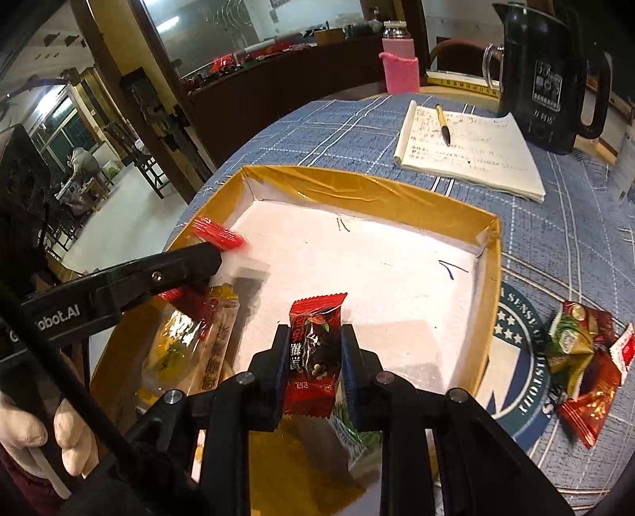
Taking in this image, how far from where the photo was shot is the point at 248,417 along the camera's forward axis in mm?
64

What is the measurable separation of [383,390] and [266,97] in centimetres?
122.2

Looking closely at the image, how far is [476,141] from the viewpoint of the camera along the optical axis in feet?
0.732

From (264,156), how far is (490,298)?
305 mm

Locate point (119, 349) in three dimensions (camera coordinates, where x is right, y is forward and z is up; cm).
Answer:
(-16.3, 14.8, -6.8)

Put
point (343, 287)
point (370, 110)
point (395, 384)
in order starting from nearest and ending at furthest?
point (395, 384), point (343, 287), point (370, 110)

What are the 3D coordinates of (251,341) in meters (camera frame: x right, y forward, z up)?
(-0.044, 0.160, -0.050)

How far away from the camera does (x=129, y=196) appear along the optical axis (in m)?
2.349

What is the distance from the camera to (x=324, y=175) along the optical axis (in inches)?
7.23

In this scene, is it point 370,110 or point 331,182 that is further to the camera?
point 370,110

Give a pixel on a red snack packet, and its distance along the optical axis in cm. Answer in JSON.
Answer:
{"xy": [313, 357], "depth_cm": 10.7}

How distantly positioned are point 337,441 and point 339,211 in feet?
0.557

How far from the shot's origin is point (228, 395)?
0.220ft

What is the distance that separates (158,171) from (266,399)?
275.8 centimetres

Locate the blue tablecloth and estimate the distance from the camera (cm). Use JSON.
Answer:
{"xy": [349, 131], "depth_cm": 29.2}

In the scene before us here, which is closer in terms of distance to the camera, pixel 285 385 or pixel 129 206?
pixel 285 385

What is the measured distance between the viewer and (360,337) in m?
0.145

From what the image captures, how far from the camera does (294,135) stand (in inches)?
12.47

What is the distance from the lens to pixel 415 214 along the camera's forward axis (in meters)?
0.163
